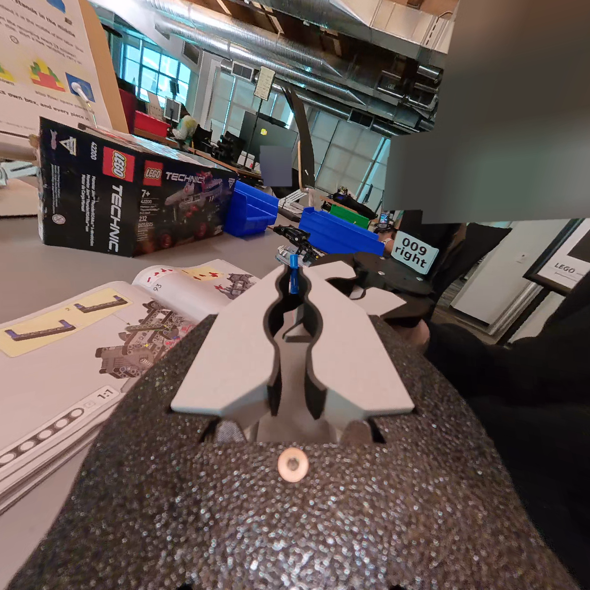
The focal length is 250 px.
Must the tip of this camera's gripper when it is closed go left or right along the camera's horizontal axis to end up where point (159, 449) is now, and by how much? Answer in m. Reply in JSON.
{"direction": "left", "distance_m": 0.031}

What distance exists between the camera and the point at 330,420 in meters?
0.08

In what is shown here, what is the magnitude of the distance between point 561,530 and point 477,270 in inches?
169.68

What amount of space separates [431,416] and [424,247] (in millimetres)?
190

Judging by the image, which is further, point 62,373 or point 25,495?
point 62,373

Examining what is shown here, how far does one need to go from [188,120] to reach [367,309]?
16.895ft

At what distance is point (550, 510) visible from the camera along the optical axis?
15.5 centimetres

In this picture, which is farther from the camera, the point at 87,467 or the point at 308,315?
the point at 308,315

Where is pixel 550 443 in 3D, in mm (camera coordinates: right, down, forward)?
(180, 104, 174)

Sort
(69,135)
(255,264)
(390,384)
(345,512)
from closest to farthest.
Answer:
(345,512)
(390,384)
(69,135)
(255,264)

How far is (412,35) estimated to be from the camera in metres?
2.74

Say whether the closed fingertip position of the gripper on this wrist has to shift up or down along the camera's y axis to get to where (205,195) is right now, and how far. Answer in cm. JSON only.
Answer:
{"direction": "up", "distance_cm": 16.6}

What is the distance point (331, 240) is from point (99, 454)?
79.1 centimetres

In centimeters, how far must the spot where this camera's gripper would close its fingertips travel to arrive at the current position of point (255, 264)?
36.1

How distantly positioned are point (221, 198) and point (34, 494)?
48.6 cm

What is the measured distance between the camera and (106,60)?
0.37m

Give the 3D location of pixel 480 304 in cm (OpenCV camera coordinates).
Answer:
(274.9, 13.9, 366.4)

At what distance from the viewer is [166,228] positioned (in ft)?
1.29

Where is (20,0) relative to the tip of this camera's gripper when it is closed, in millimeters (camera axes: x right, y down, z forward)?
(-312, -321, 129)

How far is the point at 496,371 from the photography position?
26.7 centimetres

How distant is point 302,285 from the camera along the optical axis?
0.406 ft

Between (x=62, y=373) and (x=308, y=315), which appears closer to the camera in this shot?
(x=308, y=315)

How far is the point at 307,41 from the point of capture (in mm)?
4982

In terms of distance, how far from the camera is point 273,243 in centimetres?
68.2

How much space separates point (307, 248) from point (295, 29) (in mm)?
6368

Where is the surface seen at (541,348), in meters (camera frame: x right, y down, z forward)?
(0.236, 0.051, 0.236)

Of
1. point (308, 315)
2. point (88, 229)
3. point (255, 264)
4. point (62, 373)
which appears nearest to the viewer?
point (308, 315)
